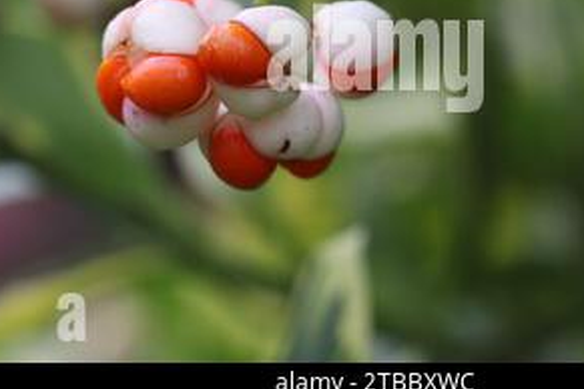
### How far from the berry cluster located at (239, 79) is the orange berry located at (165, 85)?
0.005 m

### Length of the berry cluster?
0.018 m

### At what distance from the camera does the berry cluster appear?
0.143 m

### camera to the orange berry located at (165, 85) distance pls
0.143 m

